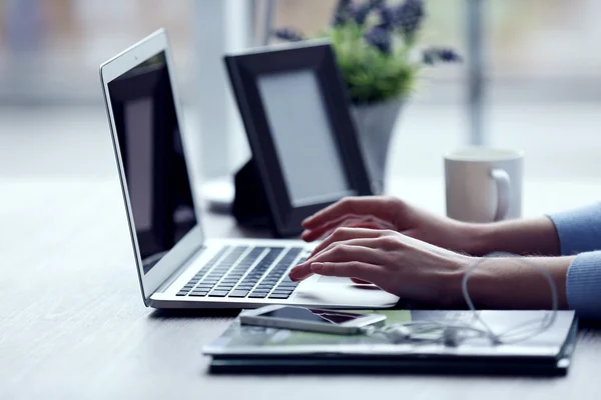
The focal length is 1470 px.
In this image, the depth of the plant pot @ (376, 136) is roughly 1.80 m.
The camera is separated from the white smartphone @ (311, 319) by 1.23 m.
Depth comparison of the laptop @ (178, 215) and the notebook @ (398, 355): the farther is the laptop.
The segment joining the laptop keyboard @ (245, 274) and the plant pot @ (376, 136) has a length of 0.45 m.
